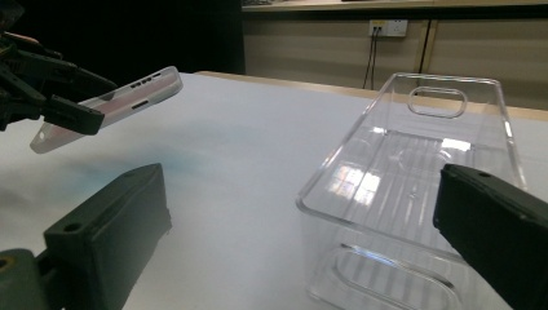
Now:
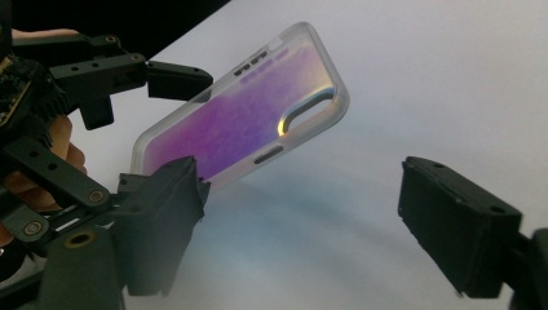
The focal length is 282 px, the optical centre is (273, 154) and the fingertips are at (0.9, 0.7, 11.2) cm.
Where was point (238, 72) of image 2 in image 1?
[133, 86]
